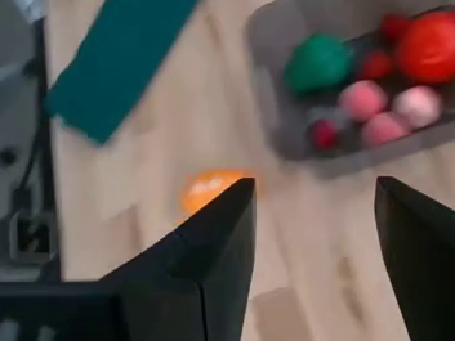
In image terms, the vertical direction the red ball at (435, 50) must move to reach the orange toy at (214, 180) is down.
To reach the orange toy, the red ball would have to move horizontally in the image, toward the left.
